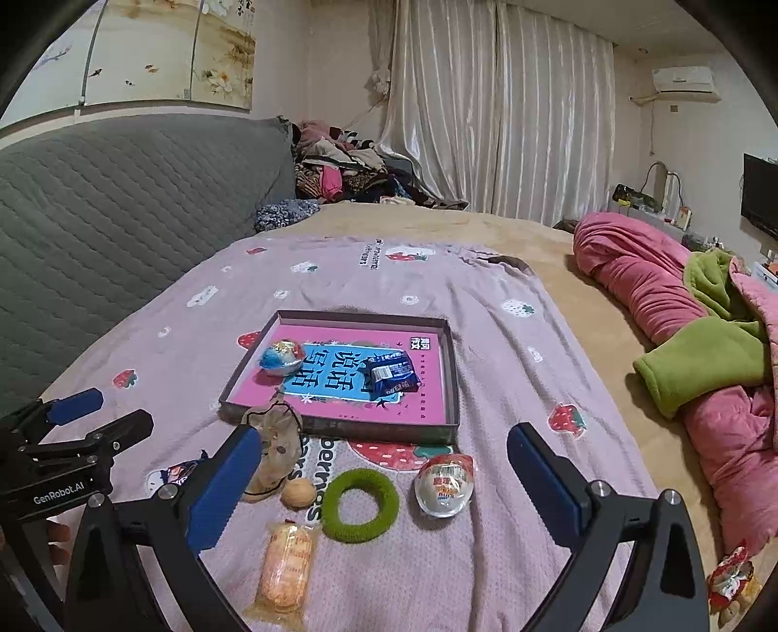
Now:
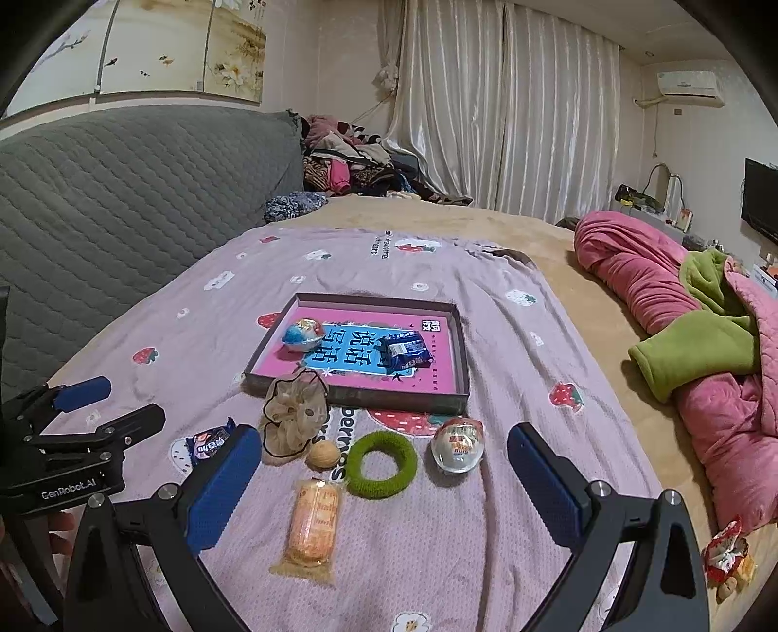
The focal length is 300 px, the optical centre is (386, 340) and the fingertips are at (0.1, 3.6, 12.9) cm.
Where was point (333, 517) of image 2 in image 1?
[306, 565]
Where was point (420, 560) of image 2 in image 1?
[400, 609]
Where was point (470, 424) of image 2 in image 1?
[457, 463]
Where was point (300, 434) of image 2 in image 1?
[273, 473]
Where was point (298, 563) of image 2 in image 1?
[269, 610]
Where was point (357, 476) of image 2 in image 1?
[333, 519]
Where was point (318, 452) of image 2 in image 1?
[292, 491]
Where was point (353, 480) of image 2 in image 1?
[328, 523]
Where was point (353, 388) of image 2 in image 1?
[332, 419]
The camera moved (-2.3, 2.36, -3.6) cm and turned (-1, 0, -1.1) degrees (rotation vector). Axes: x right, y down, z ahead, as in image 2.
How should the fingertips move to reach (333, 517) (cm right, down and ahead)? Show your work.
Same point in image 1: (306, 565)
Lens distortion: too large to triangulate
Depth ≈ 22.6 cm
Right of the camera ≈ -4.6 cm
Down from the camera ≈ 15.6 cm
From the fingertips = (right, down, depth) − fingertips = (-4.6, 15.6, 22.6) − (0.1, 3.6, 12.9) = (-4.7, 12.0, 9.7) cm
Between the fingers? no
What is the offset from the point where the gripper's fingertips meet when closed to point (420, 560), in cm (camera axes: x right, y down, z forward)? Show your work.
Same point in image 1: (400, 609)
Lens distortion: too large to triangulate
Depth ≈ 21.0 cm
Right of the camera ≈ 3.1 cm
Down from the camera ≈ 19.5 cm
From the fingertips = (right, down, depth) − fingertips = (3.1, 19.5, 21.0) − (0.1, 3.6, 12.9) = (3.0, 15.9, 8.1) cm
Between the fingers? no
